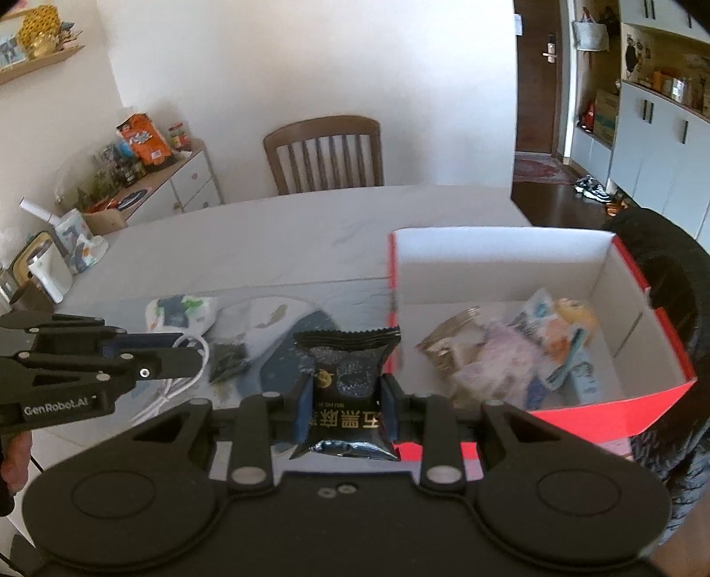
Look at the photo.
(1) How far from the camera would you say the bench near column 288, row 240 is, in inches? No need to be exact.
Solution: I'd say 22 inches.
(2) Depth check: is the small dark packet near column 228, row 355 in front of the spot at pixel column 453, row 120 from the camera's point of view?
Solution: yes
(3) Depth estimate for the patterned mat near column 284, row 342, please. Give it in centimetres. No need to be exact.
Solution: I'd estimate 40 centimetres.
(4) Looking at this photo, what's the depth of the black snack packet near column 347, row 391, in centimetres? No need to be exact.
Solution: I'd estimate 13 centimetres.
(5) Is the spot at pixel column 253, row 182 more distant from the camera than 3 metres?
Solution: no
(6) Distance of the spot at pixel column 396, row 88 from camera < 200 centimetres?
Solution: yes
